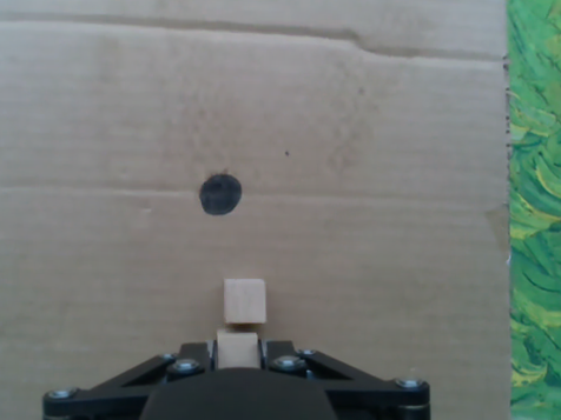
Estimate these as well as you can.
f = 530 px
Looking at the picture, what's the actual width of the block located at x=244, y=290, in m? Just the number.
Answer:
0.019
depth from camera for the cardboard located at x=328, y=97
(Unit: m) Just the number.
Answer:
0.283
